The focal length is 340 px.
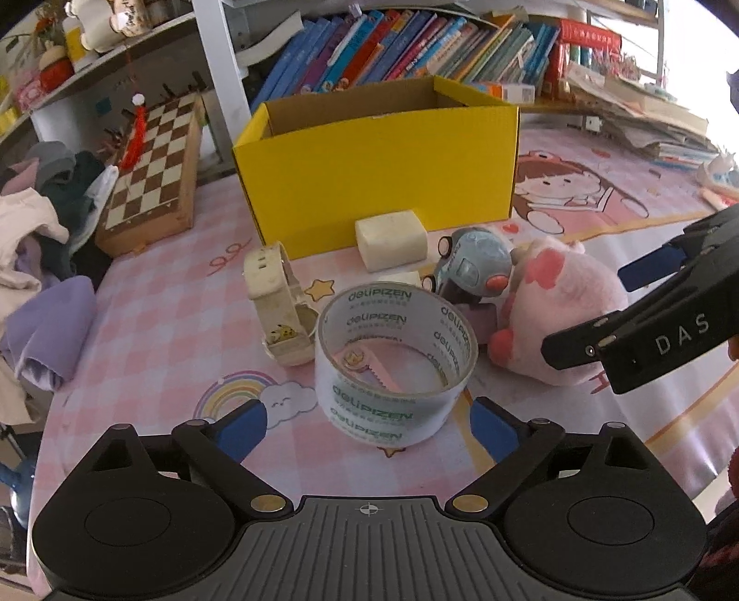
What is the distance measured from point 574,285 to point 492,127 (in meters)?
0.172

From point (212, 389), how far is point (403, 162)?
22.7cm

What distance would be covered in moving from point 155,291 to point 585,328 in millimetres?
370

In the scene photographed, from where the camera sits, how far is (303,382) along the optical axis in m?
0.220

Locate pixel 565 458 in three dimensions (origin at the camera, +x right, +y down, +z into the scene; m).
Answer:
(0.053, 0.038, 0.078)

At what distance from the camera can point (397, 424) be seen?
0.154 meters

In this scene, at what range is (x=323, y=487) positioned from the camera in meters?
0.171

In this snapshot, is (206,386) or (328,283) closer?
(206,386)

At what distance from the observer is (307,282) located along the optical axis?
286mm

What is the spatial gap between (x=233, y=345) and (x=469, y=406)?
0.175m

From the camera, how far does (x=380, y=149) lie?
24.7 cm

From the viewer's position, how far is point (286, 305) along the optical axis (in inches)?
6.96

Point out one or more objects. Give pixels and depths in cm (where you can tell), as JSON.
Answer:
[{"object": "clear tape roll", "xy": [395, 358]}, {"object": "desk", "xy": [153, 324], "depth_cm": 27.8}]

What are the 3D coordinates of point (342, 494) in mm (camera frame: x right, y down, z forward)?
(-15, 94, 167)

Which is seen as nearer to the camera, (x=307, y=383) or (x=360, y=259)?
(x=307, y=383)

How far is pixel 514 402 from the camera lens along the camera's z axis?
190 millimetres

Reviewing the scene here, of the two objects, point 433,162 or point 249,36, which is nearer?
point 433,162

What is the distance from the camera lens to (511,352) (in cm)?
18.9
